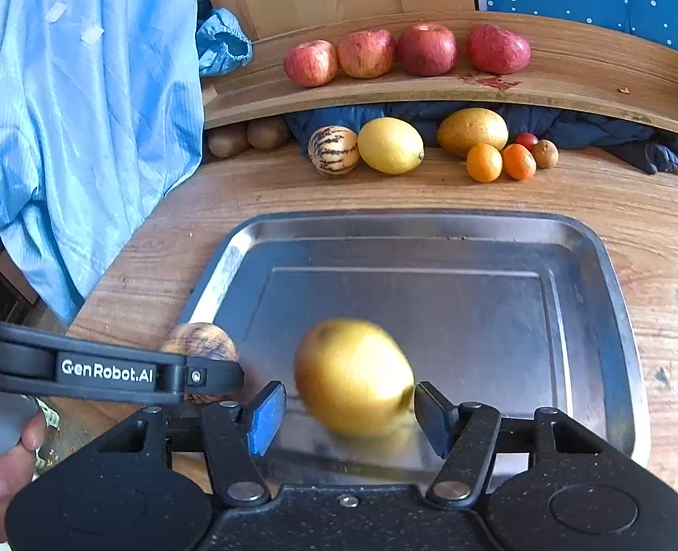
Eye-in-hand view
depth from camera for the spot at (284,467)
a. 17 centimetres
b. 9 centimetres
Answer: a
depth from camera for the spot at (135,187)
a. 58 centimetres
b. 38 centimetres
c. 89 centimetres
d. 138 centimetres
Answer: b
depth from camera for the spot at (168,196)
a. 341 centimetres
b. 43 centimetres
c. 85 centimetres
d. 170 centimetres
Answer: b
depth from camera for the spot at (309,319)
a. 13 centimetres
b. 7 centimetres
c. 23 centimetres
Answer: c
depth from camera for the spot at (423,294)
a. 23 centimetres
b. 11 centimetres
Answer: a
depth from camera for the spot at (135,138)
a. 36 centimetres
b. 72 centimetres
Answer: a
